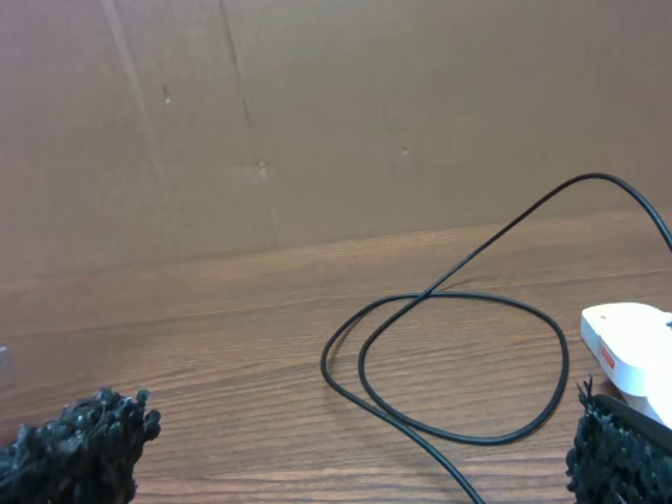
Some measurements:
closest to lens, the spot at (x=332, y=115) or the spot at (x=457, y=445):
The spot at (x=457, y=445).
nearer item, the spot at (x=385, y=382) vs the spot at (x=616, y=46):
The spot at (x=385, y=382).
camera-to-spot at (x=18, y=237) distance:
0.690 m.
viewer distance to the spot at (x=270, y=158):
0.606 m.
